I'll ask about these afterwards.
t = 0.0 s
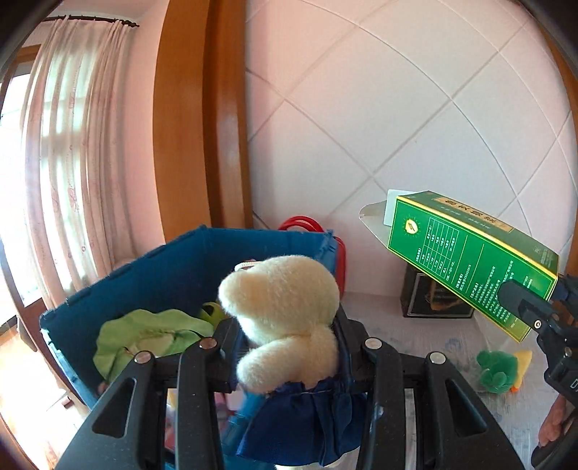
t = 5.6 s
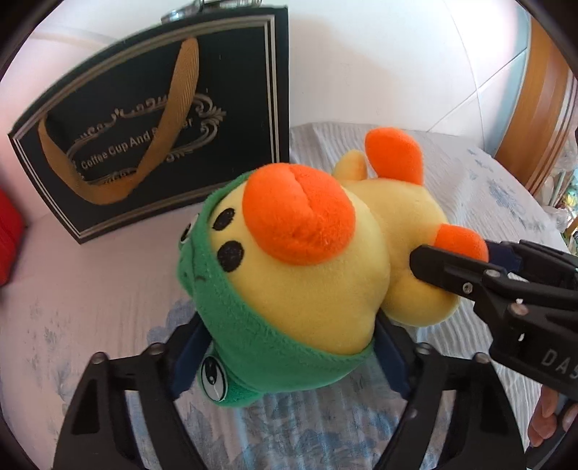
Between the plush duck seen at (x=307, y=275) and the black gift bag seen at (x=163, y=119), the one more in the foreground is the plush duck.
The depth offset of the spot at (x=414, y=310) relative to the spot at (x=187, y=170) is -7.4 cm.
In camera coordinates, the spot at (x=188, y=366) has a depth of 7.5 cm.
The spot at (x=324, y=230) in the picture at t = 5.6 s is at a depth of 6.8 cm.
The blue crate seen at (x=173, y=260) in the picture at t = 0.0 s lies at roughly 50.3 cm from the camera.
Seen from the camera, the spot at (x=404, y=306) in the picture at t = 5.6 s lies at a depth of 10.2 cm.
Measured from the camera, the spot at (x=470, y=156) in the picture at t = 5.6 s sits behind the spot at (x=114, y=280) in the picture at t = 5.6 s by 13.3 cm.
